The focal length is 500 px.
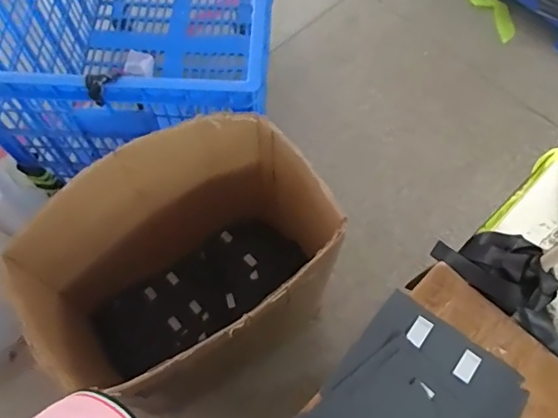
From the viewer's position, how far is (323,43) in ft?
6.472

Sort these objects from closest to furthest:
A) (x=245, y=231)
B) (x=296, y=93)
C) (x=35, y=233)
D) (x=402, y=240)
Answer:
(x=35, y=233), (x=245, y=231), (x=402, y=240), (x=296, y=93)

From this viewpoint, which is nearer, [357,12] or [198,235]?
[198,235]

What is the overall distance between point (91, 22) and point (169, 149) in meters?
1.151

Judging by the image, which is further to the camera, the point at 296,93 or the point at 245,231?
the point at 296,93

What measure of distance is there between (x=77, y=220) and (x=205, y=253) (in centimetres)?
50.9

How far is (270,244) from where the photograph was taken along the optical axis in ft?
4.423

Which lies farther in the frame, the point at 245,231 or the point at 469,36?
the point at 469,36

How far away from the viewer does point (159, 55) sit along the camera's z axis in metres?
1.811

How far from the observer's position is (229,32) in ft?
6.042

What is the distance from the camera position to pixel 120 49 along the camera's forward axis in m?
1.846

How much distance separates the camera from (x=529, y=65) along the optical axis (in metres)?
2.016

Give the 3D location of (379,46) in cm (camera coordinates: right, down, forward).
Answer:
(40.7, -65.3, 199.9)

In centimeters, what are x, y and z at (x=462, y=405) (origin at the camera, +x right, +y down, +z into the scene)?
(21.6, 23.1, 57.0)

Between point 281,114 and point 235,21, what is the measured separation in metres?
0.394

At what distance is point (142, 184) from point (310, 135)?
858 mm

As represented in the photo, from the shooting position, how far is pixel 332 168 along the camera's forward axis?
170.3 cm

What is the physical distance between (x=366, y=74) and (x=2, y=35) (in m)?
1.248

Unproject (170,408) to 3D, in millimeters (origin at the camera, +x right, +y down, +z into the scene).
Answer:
(-298, 548, 1357)

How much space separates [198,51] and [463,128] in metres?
1.039

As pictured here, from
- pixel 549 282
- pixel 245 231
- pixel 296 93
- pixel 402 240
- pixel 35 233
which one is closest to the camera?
pixel 549 282

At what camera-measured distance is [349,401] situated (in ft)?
1.872

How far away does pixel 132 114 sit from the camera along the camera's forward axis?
3.706ft
